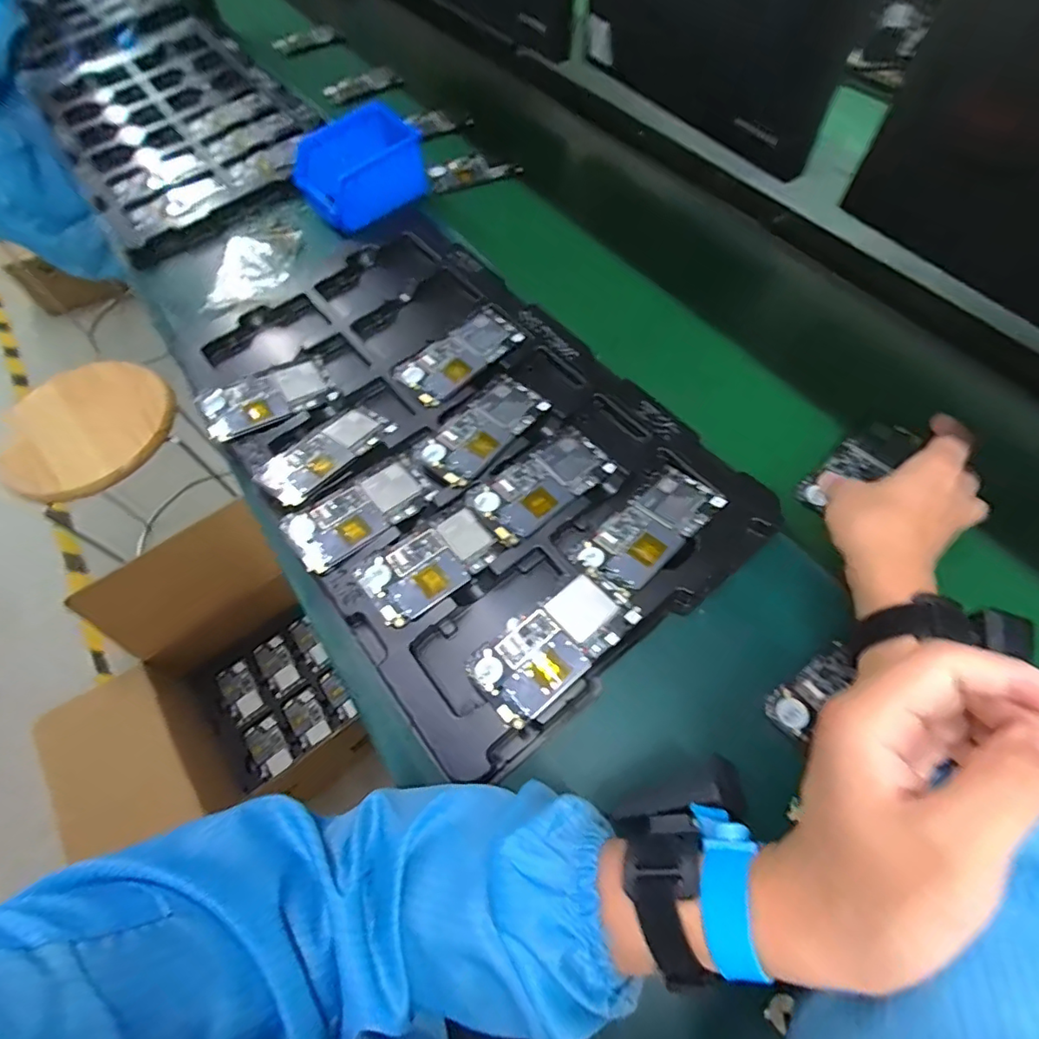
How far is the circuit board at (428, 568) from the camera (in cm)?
43.7
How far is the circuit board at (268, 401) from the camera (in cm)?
52.8
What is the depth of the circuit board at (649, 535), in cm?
43.6
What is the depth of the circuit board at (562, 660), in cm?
39.4
